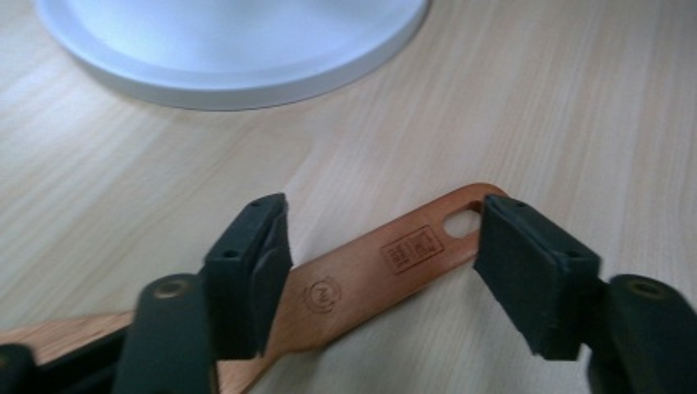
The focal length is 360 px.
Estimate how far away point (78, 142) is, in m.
0.149
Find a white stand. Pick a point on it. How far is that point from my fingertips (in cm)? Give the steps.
Where the fingertips would meet: pixel (379, 220), depth: about 11.4 cm
White stand: pixel (189, 53), depth: about 15.9 cm
Ahead = object depth - fingertip depth = 15.9 - 11.4 = 4.5 cm
Right of the fingertips: about -8.1 cm
Down from the fingertips: about -7.2 cm
Distance = sqrt(ahead^2 + right^2 + down^2) = sqrt(4.5^2 + (-8.1)^2 + (-7.2)^2) = 11.7 cm
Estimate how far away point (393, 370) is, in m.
0.113
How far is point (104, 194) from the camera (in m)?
0.138
